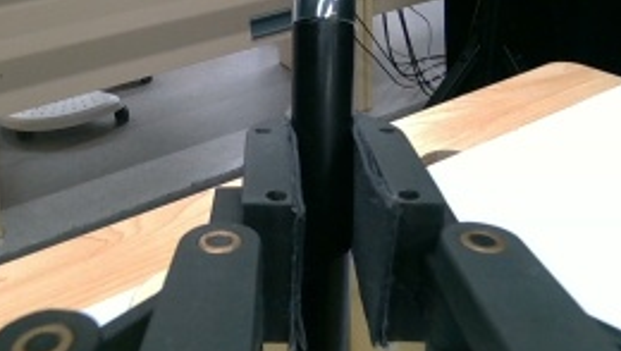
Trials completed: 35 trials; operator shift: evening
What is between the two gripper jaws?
A dark, shiny-topped cylindrical object is between the jaws.
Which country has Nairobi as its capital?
Kenya
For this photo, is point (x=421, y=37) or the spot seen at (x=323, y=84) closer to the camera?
spot seen at (x=323, y=84)
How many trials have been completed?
35 trials
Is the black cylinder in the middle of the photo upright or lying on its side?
The black cylinder is upright.
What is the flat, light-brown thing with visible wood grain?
A wooden tabletop
